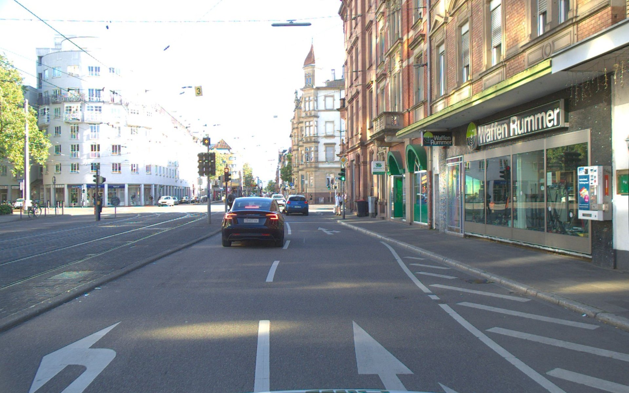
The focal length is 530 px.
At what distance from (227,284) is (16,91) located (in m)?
82.9

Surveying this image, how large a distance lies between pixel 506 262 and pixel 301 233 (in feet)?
36.0

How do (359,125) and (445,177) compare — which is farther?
(359,125)

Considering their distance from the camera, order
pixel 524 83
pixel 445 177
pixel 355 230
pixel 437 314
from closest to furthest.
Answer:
1. pixel 437 314
2. pixel 524 83
3. pixel 445 177
4. pixel 355 230

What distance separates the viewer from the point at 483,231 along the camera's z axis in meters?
16.5

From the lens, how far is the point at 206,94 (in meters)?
22.0

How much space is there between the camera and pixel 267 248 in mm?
15627

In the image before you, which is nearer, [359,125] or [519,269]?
[519,269]

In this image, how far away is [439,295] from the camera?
8119 mm

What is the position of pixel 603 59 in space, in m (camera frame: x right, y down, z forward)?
(4.97, -2.24, 9.27)

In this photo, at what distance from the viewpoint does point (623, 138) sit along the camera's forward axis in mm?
10135

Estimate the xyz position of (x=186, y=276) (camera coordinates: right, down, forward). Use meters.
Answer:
(-2.52, 1.51, 10.03)

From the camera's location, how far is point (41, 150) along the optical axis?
77.8 m

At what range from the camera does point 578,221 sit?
1310 cm

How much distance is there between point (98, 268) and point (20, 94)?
80.7 m

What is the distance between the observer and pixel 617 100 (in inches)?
405

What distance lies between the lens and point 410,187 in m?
25.1

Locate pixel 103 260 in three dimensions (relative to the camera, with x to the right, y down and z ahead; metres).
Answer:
(-4.89, 1.45, 11.94)

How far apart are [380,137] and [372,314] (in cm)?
2190

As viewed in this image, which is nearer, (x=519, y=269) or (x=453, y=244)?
(x=519, y=269)

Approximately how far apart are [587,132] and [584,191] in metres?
1.29

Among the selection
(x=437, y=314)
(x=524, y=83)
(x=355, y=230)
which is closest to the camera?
(x=437, y=314)

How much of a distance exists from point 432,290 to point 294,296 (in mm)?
2315
